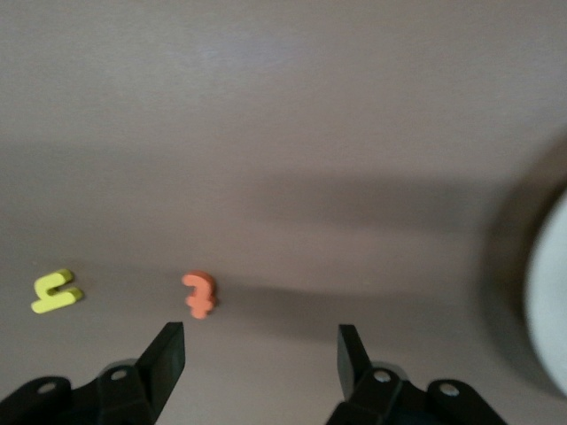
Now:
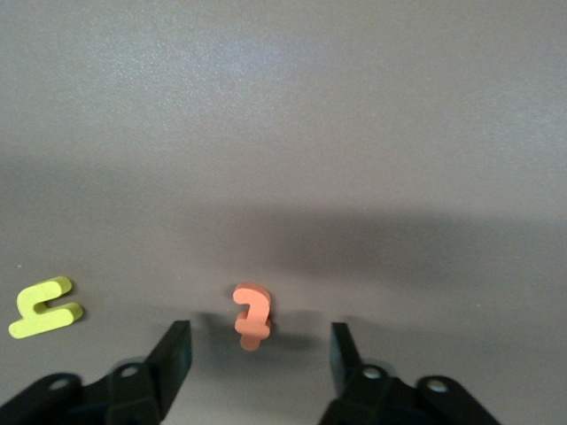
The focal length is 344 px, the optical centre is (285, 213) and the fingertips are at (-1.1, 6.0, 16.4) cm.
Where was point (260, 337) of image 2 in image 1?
[206, 309]
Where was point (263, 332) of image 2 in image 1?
[207, 305]
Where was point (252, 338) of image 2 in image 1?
[199, 310]
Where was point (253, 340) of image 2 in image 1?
[201, 311]
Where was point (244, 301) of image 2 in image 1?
[191, 284]
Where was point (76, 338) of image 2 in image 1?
[79, 313]
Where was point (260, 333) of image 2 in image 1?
[205, 306]
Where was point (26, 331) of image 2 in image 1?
[43, 308]
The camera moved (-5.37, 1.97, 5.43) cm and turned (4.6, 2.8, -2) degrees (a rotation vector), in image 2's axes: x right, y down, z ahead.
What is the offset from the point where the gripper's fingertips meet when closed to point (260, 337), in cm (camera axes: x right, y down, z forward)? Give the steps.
Match in image 1: (206, 309)
Lens distortion: small
With the camera's turn undone = (206, 309) rotated by (-4.6, -2.8, 2) degrees = (182, 338)
Shift in x = 182 - 260 = -78 px
Pixels from centre = 182 - 285 = -103 px
Depth = (focal length * move right - pixels from centre * move ahead) / shift = (344 * (-5.37) - (-103) * 5.43) / (-78) = (-1847.28 - (-559.29)) / (-78) = -1287.99 / (-78) = 16.5 cm
Right of the camera = (x - centre x) * depth / focal length = (260 - 285) * 16.5 / 344 = -1.2 cm
Down from the camera = (y - centre y) * depth / focal length = (337 - 213) * 16.5 / 344 = 5.9 cm
From the fingertips = (right, down, depth) - fingertips = (-1.2, 5.9, 16.5) - (-1.1, 6.0, 16.4) = (-0.1, -0.1, 0.1) cm
Between the fingers? yes
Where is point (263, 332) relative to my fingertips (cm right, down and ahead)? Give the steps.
Match in image 1: (207, 305)
Lens distortion: small
With the camera's turn undone = (207, 305) rotated by (-4.6, -2.8, 2) degrees = (183, 333)
Shift in x = 183 - 263 = -80 px
Pixels from centre = 183 - 285 = -102 px
Depth = (focal length * move right - pixels from centre * move ahead) / shift = (344 * (-5.37) - (-102) * 5.43) / (-80) = (-1847.28 - (-553.86)) / (-80) = -1293.42 / (-80) = 16.2 cm
Right of the camera = (x - centre x) * depth / focal length = (263 - 285) * 16.2 / 344 = -1.0 cm
Down from the camera = (y - centre y) * depth / focal length = (332 - 213) * 16.2 / 344 = 5.6 cm
From the fingertips = (right, down, depth) - fingertips = (-1.0, 5.6, 16.2) - (-1.1, 6.0, 16.4) = (0.1, -0.4, -0.2) cm
Between the fingers? yes
